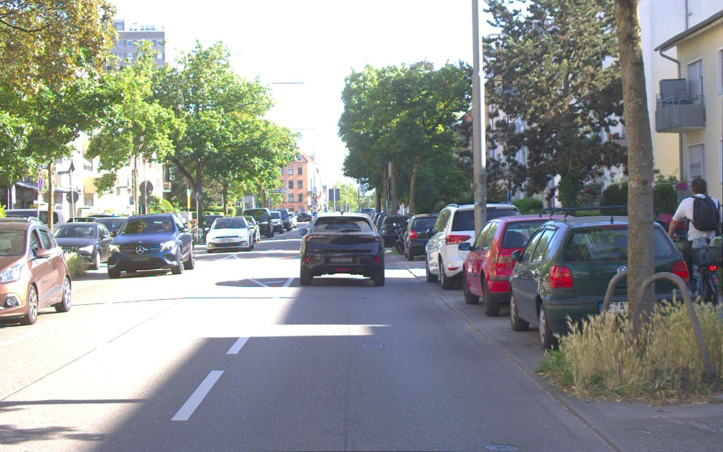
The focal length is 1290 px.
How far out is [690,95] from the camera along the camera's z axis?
4950 cm

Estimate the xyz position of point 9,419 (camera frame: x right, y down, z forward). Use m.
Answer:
(-2.63, 1.48, 9.71)

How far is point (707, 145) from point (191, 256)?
23.4 metres

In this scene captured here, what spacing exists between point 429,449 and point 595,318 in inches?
204

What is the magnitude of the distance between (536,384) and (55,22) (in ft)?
74.6

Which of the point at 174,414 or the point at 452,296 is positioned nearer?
the point at 174,414

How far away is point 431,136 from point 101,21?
22284mm

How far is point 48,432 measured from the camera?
9015 millimetres

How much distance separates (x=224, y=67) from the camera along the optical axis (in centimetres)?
7488

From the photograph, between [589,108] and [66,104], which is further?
[589,108]

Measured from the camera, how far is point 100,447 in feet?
27.7

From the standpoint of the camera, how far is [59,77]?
101ft

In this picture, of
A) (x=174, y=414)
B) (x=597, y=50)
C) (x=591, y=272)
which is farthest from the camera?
(x=597, y=50)

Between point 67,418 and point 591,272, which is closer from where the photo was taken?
point 67,418

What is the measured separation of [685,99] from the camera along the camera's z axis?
162 feet

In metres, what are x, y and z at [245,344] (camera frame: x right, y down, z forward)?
(-1.34, 1.44, 15.18)

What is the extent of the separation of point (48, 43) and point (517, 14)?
21.3m

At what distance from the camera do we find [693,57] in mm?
50548

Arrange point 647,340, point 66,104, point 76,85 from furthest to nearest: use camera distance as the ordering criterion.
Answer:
point 66,104, point 76,85, point 647,340

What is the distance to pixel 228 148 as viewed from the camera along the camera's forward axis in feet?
239

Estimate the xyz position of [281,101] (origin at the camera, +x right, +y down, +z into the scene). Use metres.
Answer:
(-4.54, -6.99, 75.78)

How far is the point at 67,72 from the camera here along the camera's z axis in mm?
29036

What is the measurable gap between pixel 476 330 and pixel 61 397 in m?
7.54
